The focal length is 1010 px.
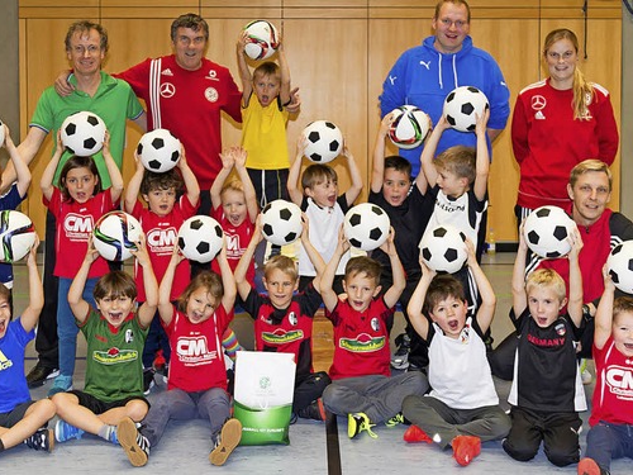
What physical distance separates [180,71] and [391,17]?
6.26 m

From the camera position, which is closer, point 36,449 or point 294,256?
point 36,449

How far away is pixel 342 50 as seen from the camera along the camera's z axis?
12.9m

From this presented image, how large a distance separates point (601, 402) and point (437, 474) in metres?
0.93

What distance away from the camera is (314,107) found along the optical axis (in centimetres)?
1294

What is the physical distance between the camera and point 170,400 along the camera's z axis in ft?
18.0

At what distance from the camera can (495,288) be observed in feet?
33.1

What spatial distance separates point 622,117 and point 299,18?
4307 mm

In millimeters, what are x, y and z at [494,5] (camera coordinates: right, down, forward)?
(2261, -2945, 12804)

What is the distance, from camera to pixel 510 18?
1284 cm

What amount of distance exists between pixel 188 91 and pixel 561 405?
134 inches

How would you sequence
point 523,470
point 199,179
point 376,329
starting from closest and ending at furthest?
point 523,470, point 376,329, point 199,179

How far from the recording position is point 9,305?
532 centimetres

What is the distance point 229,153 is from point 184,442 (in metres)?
1.99

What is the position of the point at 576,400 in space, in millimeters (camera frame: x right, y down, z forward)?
(1360, 854, 5270)

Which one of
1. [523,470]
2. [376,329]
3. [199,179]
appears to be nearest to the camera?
[523,470]

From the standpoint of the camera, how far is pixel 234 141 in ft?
42.1

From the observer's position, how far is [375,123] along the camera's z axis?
42.5ft

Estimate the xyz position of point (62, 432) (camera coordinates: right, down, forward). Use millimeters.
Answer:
(-1325, 1018, 5246)

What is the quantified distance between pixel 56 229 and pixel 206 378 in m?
1.48

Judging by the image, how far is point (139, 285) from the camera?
6267 mm

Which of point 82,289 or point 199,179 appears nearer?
point 82,289

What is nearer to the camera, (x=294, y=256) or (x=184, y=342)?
(x=184, y=342)
